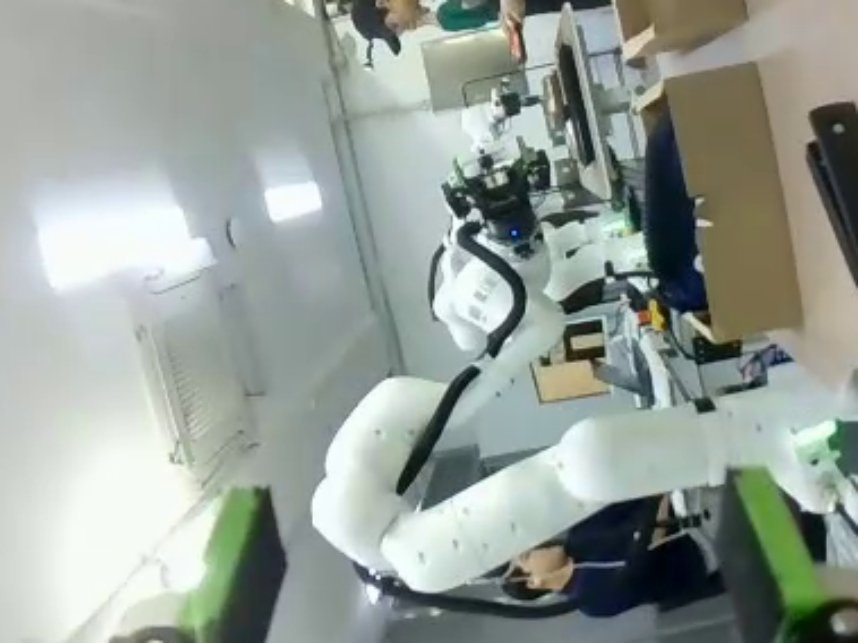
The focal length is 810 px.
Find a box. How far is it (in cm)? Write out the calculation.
Position in the image: (721, 121)
Endpoints: (693, 75), (748, 336)
Span in the image = sqrt((748 - 693)^2 + (336 - 75)^2) = 267 px
Physical span ≈ 23.5 cm
Depth = focal length * physical span / span in the image = 810 * 23.5 / 267 = 71.3 cm
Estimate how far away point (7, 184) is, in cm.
223.3
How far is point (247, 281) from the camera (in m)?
3.85
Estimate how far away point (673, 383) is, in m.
2.48
